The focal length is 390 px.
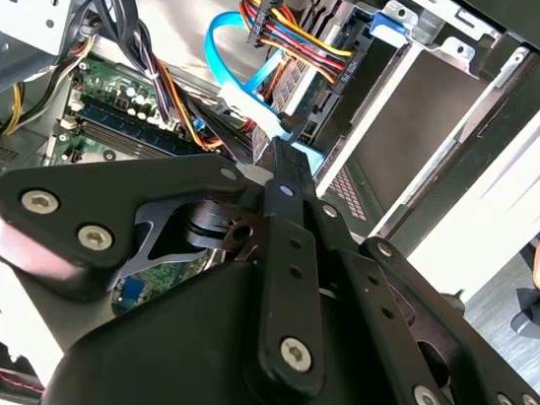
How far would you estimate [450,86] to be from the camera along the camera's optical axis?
0.250m

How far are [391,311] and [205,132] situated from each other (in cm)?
27.7

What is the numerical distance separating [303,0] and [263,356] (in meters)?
0.312

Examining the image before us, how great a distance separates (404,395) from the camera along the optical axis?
0.066 m

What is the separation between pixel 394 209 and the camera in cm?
22.6

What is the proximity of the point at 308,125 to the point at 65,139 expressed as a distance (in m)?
0.251

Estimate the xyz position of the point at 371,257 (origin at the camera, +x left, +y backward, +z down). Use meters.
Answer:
(-0.030, -0.115, 0.016)

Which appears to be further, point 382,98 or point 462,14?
point 382,98

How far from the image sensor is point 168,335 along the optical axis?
0.211ft

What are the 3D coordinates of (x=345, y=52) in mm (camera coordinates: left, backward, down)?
(-36, -187, -72)

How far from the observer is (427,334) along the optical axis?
0.333ft

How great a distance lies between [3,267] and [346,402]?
0.066 meters

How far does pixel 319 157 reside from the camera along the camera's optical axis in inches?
8.57

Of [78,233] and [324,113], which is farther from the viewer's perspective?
[324,113]

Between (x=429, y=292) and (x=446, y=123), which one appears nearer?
(x=429, y=292)

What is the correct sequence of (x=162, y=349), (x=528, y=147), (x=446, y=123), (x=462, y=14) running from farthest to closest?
(x=528, y=147) > (x=446, y=123) > (x=462, y=14) > (x=162, y=349)

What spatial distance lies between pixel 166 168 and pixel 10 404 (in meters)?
0.324

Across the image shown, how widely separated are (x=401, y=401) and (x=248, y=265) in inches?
1.58

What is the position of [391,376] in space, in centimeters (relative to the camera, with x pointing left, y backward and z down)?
(-2.1, -6.9, 3.0)

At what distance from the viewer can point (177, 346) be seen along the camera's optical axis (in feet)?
0.209

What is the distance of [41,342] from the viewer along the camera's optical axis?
2.56 inches

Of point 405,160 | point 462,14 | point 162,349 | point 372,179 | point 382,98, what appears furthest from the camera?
point 372,179

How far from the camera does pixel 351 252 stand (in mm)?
103
